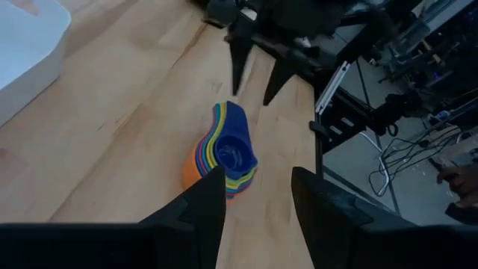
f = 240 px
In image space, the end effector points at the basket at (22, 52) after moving up.
